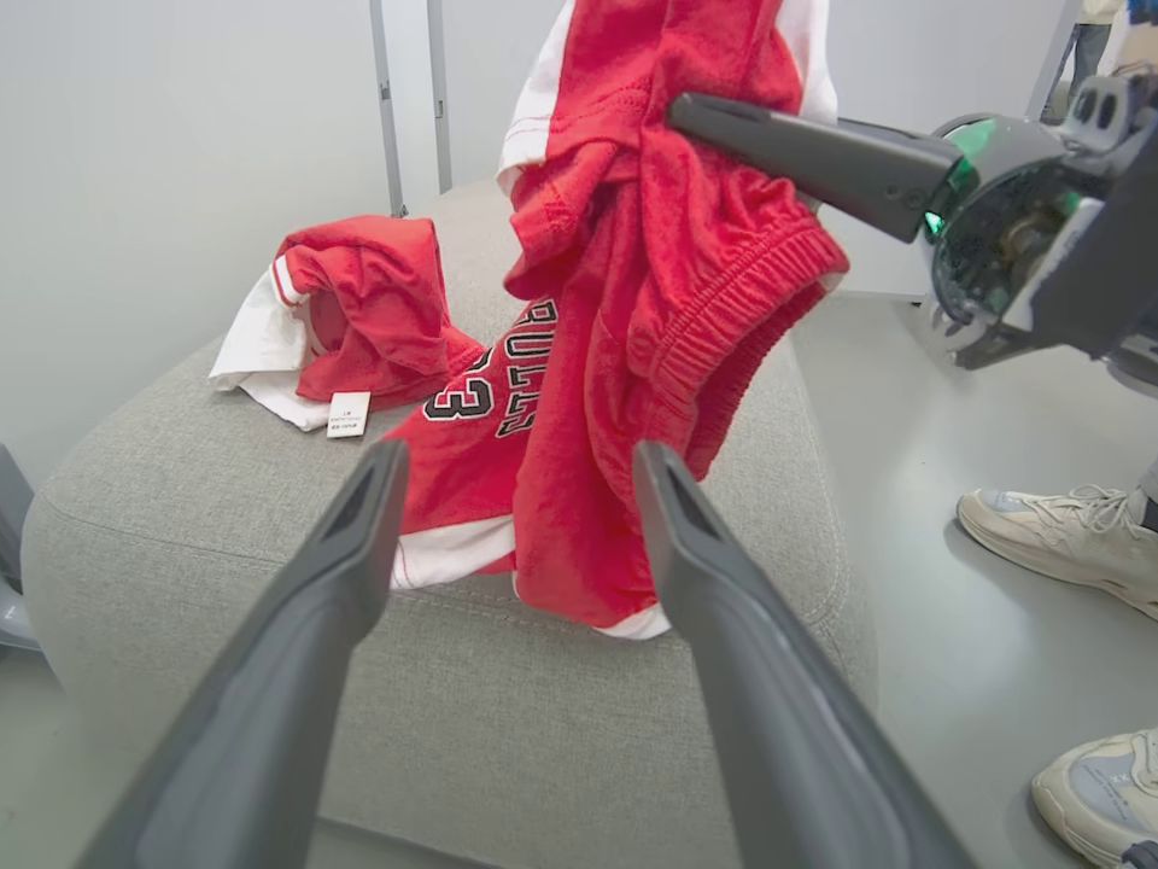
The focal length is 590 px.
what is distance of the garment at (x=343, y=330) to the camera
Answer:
39.0 centimeters
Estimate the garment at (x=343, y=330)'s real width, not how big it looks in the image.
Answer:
11.0 centimeters
